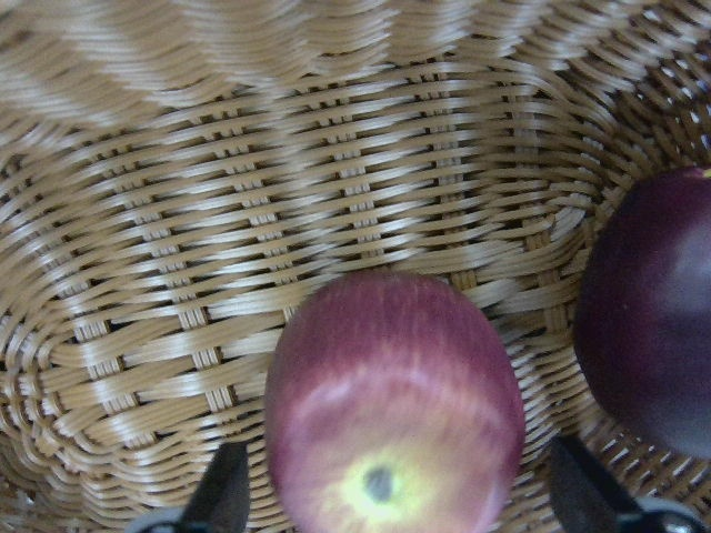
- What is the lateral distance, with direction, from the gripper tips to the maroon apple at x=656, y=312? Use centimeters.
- 6.6 centimeters to the right
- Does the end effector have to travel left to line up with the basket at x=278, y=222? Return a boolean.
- true
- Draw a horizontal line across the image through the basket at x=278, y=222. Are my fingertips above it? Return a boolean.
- false
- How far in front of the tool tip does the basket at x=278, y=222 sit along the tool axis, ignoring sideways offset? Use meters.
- about 0.016 meters
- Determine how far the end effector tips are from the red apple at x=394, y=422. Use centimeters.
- about 4.0 centimeters
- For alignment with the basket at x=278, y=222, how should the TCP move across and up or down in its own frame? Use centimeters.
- 3.8 centimeters to the left, 7.2 centimeters up
